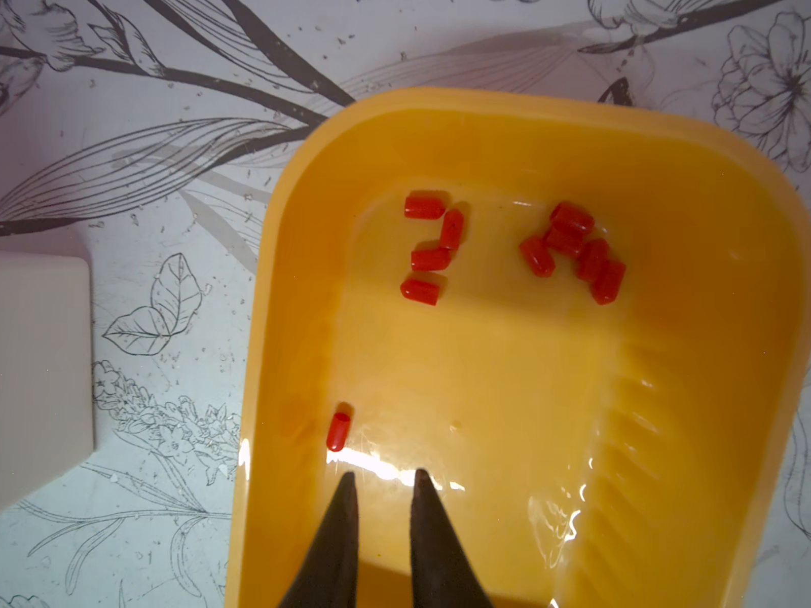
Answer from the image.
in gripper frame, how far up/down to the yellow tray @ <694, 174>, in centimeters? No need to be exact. Move the gripper 7 cm up.
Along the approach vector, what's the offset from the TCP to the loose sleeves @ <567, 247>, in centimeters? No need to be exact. The loose sleeves @ <567, 247> is 9 cm ahead.
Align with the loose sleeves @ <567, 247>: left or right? For the loose sleeves @ <567, 247>, it's right.
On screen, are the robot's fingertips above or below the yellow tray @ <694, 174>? The robot's fingertips appear below the yellow tray @ <694, 174> in the picture.
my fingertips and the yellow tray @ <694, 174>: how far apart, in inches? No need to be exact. Close to 5 in.
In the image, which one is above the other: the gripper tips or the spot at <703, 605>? In the image, the gripper tips are above the spot at <703, 605>.
